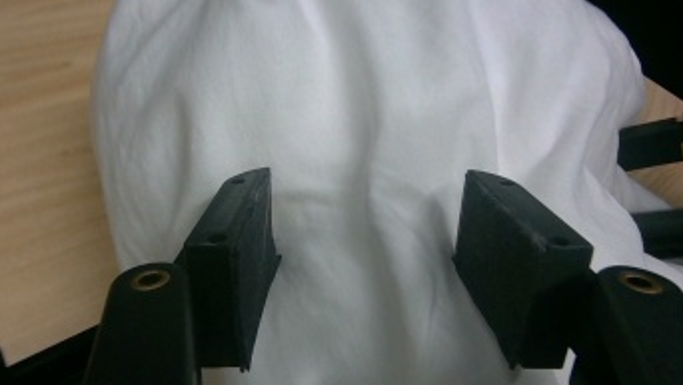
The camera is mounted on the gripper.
Of the surface at (x=436, y=118) and the surface at (x=652, y=356), which lies nearer to the camera?
The surface at (x=652, y=356)
Tell me the distance from the viewpoint to the surface at (x=148, y=168).
About 11.5 cm
What distance is the surface at (x=568, y=278) from the camera at?
About 7.3 cm
How far back from the lens is the surface at (x=78, y=192)?
About 17.1 cm
Which is the closer of the two, the surface at (x=542, y=256) or the surface at (x=370, y=244)?
The surface at (x=542, y=256)
